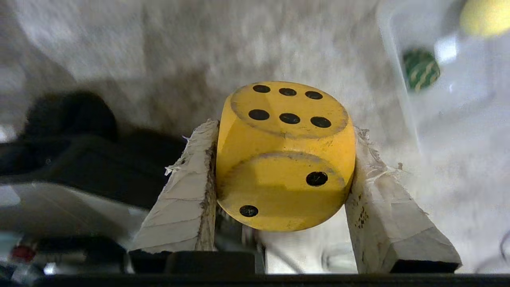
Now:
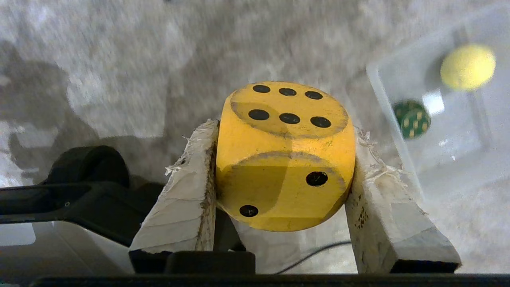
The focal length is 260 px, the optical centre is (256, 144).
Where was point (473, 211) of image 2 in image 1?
[465, 157]
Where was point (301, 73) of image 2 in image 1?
[301, 18]
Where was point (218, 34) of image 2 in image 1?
out of view
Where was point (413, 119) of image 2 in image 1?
[421, 72]
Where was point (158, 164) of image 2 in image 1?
[150, 119]
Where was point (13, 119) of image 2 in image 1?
out of view
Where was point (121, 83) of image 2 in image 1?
[96, 33]
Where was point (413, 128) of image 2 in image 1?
[420, 82]
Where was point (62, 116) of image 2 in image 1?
[37, 72]
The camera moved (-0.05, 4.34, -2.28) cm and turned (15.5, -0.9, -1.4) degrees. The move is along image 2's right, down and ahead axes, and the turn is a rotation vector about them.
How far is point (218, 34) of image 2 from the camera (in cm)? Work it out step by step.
In image 1: out of view, so can't triangulate
Estimated depth ~ 41.9 cm
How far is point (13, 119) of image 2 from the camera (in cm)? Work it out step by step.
In image 1: out of view, so can't triangulate
Estimated depth ~ 49.7 cm
